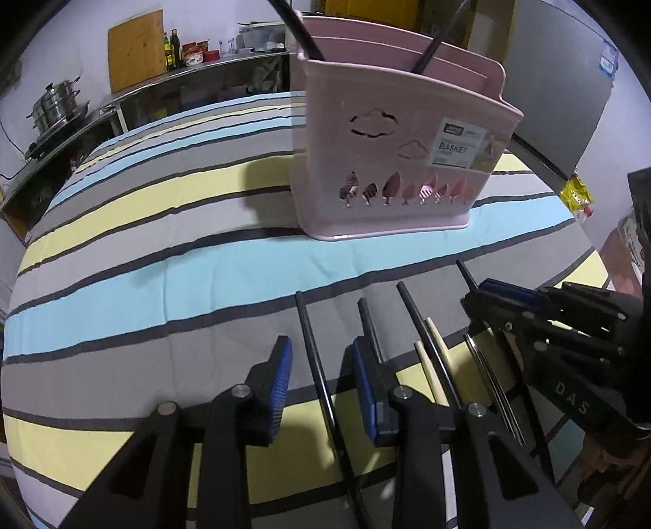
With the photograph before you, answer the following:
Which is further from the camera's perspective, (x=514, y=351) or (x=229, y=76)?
(x=229, y=76)

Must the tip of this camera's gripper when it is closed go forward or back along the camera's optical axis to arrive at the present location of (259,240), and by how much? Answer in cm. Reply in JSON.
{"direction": "forward", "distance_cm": 2.6}

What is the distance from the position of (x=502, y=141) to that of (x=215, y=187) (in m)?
0.221

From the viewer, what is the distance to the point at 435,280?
15.0 cm

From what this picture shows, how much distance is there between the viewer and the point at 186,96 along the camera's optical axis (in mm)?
938

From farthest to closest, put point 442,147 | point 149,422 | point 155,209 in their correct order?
point 155,209
point 442,147
point 149,422

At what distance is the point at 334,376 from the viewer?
0.380 ft

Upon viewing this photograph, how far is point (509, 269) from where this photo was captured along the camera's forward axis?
0.161 m

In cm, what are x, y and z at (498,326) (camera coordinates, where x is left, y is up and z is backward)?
(-10.1, -2.7, -11.7)

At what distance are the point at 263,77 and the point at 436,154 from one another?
1.557 meters

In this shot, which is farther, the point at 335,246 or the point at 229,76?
the point at 229,76

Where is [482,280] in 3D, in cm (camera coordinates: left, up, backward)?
(-11.5, -0.1, -15.3)

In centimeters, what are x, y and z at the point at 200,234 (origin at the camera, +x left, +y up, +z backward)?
(8.4, 3.1, -15.6)

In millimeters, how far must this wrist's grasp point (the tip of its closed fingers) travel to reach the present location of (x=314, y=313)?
17

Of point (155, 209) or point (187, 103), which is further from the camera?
point (187, 103)

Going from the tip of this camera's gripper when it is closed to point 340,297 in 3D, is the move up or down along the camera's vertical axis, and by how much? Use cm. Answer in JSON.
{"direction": "up", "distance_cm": 2.5}

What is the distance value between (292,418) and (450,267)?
0.136 meters

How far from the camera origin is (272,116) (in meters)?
0.274

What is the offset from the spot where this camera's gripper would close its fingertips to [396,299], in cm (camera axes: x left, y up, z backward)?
(-4.3, 2.3, -1.0)

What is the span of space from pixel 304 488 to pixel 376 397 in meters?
0.062

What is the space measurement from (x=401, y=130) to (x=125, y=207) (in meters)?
0.229

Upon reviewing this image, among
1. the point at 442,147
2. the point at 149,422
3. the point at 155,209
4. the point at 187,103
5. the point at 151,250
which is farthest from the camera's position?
the point at 187,103

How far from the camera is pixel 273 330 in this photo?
0.126 meters

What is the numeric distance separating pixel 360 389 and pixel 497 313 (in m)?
0.091

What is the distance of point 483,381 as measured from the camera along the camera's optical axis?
0.116 metres

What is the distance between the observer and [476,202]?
20.2 cm

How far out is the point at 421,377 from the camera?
0.117 m
